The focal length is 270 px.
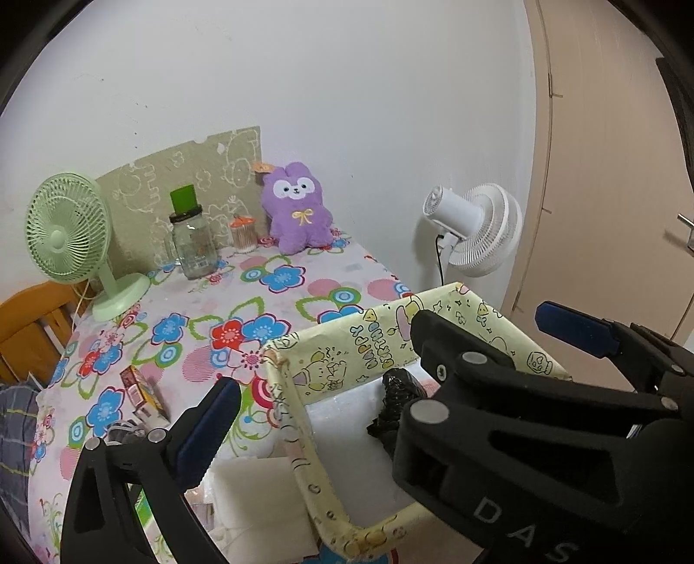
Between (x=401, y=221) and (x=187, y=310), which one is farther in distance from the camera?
(x=401, y=221)

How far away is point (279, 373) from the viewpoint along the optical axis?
17.7 centimetres

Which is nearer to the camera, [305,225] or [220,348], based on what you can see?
[220,348]

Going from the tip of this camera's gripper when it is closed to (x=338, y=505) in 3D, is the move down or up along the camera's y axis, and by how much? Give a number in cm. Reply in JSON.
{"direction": "down", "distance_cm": 7.5}

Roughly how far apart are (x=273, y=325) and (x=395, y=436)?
0.750 ft

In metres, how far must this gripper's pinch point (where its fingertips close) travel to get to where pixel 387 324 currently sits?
0.10

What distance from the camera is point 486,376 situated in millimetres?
54

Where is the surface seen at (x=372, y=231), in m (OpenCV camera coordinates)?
(0.066, -0.209, 0.761)

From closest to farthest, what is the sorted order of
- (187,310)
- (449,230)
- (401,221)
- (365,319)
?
(365,319)
(187,310)
(449,230)
(401,221)

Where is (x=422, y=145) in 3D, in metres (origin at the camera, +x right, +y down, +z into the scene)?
(0.211, -0.459, 0.662)

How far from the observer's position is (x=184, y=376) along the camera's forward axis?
28.1 centimetres

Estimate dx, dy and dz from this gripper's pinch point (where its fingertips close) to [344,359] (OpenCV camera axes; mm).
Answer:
(-5, 12, 92)

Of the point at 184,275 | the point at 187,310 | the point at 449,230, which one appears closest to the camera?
the point at 187,310

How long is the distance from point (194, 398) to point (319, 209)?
16.93 inches

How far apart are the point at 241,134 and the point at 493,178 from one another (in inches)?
33.89

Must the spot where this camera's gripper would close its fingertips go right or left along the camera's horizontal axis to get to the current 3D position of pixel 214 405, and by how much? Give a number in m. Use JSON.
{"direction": "left", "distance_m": 0.049}

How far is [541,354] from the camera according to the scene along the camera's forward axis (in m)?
0.17

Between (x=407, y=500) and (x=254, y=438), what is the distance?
0.495ft

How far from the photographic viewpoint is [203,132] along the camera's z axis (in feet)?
1.43

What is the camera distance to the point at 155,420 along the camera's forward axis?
20.5cm

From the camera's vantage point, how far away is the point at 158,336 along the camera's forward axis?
1.119ft

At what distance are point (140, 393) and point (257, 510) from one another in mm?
165

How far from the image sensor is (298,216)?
51.3cm

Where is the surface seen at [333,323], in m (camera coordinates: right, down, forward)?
(-0.013, 0.016, 0.206)

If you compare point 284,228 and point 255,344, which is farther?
point 284,228

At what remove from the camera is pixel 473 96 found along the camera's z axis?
60.7 cm

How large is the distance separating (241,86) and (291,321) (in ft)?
1.75
